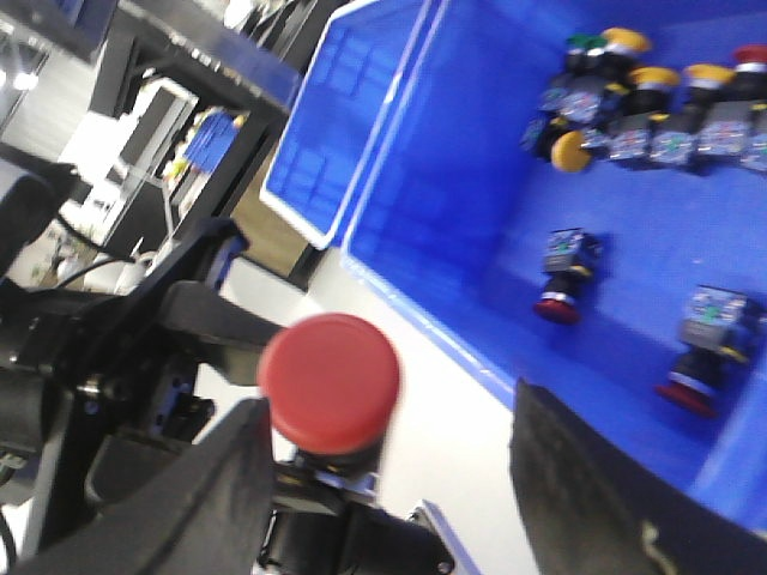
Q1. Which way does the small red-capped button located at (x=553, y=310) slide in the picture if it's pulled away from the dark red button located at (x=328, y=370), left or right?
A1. Right

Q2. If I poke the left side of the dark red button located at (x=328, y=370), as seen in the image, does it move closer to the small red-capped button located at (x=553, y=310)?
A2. Yes

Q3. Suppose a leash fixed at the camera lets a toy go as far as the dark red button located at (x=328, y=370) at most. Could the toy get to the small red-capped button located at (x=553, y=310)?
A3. No

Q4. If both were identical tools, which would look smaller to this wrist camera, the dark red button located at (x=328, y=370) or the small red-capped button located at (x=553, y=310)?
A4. The small red-capped button

